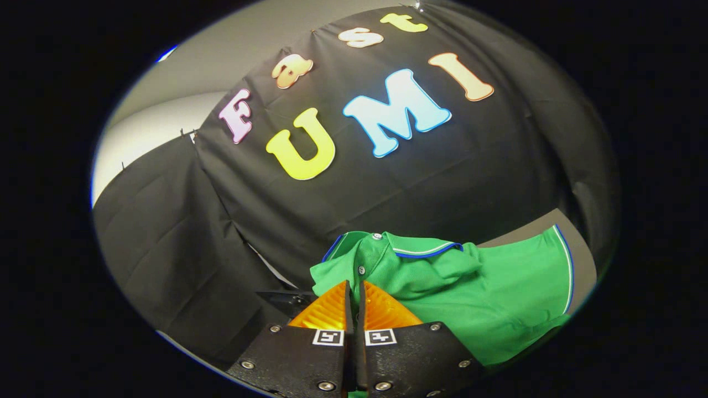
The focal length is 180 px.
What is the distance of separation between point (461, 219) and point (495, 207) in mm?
178

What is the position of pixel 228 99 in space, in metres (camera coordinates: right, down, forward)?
(-0.800, -0.748, 0.687)

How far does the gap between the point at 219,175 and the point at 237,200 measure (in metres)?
0.223

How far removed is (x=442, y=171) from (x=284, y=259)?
922mm

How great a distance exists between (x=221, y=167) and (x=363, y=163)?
2.671 feet

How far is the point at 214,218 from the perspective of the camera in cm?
79.0

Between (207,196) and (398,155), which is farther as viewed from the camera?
(207,196)

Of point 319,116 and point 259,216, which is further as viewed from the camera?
point 259,216

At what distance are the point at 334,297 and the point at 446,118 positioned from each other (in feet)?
2.333

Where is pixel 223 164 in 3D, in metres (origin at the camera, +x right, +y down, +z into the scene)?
(-0.773, -0.274, 0.801)

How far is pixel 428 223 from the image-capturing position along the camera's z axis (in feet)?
2.475

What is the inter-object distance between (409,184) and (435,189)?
11.0 centimetres

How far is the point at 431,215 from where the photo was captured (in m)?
0.737

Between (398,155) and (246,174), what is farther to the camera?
(246,174)

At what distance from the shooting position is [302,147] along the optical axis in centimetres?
74.8

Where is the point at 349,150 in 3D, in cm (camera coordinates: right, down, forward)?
(-3.9, -26.3, 71.6)

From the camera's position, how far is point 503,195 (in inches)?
23.81

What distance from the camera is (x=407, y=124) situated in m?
0.603

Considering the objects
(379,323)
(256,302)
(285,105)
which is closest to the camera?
(379,323)

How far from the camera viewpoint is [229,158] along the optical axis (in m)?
0.792

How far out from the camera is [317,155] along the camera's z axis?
2.461 feet

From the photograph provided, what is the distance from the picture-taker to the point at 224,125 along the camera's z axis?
2.454ft

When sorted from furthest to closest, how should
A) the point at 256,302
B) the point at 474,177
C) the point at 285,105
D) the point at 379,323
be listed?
the point at 256,302
the point at 285,105
the point at 474,177
the point at 379,323
